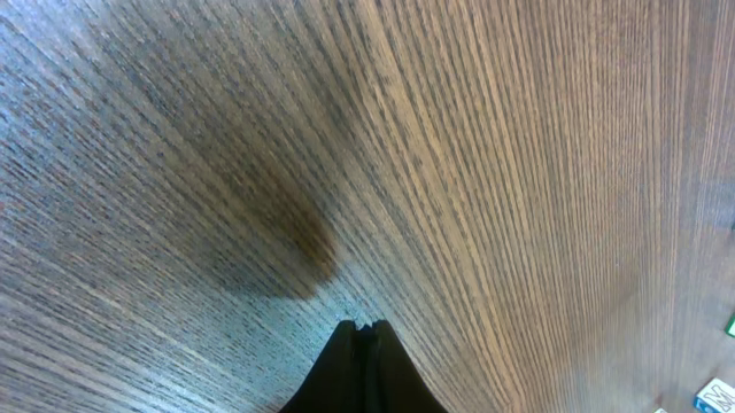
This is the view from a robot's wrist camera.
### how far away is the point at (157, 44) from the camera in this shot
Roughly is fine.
6 cm

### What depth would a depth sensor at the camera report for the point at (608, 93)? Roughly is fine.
12 cm

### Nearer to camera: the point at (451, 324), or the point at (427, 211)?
the point at (427, 211)

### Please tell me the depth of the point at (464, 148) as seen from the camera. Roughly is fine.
10 cm

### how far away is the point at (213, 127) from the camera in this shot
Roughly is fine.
7 cm

